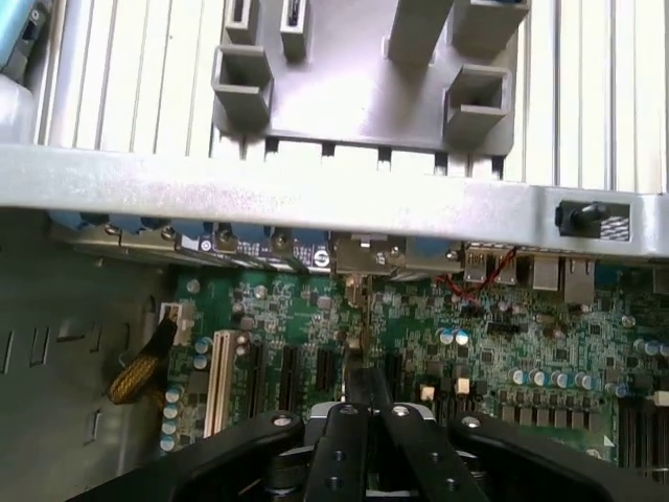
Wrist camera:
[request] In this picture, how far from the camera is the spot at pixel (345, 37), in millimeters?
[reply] 288 mm.
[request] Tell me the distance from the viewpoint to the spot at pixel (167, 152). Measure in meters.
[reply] 0.29 m.
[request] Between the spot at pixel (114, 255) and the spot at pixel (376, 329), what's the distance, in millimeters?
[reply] 151 mm.
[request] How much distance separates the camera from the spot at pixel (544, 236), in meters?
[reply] 0.11 m.
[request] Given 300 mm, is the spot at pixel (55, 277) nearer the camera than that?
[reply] Yes.
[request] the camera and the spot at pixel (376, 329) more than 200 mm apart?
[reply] Yes.
